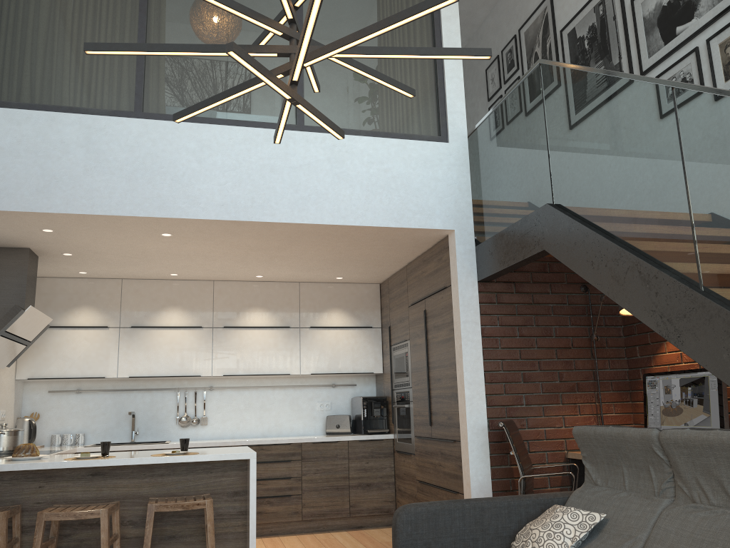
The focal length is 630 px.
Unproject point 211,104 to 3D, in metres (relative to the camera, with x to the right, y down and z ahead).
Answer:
(-0.50, -0.55, 2.06)

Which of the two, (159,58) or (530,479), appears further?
(159,58)

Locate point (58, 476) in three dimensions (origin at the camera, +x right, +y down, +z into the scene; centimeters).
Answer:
(-192, 127, 397)

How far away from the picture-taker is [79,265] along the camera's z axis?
5.50 metres

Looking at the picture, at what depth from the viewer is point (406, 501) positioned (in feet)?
18.8

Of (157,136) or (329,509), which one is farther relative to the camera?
(329,509)

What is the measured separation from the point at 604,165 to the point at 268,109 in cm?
246

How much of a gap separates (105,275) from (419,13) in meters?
5.06

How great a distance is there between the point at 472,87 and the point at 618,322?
13.2 ft

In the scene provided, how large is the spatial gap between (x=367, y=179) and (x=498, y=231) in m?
1.03

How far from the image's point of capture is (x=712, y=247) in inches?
103

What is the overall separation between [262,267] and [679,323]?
3.85 meters

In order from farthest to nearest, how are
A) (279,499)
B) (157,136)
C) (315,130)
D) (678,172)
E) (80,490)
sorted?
(279,499), (315,130), (157,136), (80,490), (678,172)

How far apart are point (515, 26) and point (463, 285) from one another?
3.57 m

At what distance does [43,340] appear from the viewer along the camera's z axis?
19.1 ft

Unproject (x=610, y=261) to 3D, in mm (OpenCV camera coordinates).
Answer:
(1237, -63, 3186)

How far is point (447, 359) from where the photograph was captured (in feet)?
15.9

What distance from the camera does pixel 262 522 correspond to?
18.7ft

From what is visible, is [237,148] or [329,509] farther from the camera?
[329,509]

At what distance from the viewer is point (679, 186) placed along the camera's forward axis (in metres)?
2.79

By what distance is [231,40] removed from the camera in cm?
469

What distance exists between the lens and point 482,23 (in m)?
7.61

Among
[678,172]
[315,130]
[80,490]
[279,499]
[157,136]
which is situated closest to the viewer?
[678,172]
